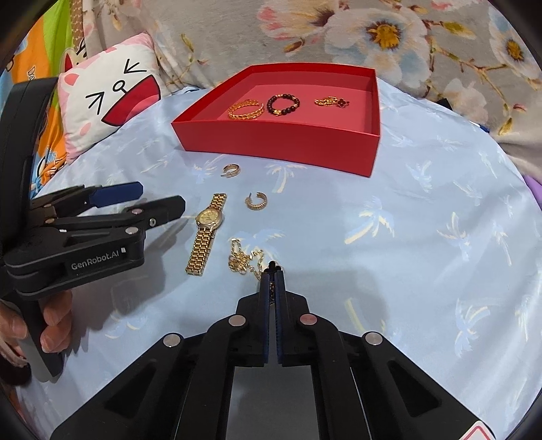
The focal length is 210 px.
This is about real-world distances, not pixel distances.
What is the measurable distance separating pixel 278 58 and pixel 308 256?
1.544 feet

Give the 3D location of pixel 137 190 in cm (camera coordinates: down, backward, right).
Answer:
(-3.6, -17.2, -13.3)

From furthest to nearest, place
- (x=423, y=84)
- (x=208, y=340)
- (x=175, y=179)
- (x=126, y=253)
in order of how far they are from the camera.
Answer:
(x=423, y=84) > (x=175, y=179) > (x=126, y=253) > (x=208, y=340)

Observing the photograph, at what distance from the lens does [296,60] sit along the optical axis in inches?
14.21

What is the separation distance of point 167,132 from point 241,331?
0.365 m

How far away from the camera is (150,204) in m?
0.126

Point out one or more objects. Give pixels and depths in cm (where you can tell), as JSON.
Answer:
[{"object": "dark bead bracelet", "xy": [283, 105]}, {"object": "gold watch", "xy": [206, 233], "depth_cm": 15.8}, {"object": "gold bangle", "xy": [246, 110]}, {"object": "red box", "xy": [278, 144], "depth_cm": 19.7}, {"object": "cartoon-face pillow", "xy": [111, 97]}, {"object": "dark clover pendant", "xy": [272, 267]}]

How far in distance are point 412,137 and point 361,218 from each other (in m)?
0.184

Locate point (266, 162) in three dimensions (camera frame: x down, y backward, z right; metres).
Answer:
(-0.068, -0.215, -0.007)

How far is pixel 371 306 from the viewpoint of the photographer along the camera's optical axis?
4.47 inches

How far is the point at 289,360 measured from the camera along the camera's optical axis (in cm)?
6.4

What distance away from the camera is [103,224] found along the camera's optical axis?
0.083 m

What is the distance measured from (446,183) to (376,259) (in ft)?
0.512

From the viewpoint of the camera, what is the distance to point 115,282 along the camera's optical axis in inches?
5.34

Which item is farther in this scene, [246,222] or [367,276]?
[246,222]

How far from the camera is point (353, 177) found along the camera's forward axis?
0.621ft

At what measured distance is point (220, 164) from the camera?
22.3 cm

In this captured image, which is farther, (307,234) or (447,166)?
(447,166)
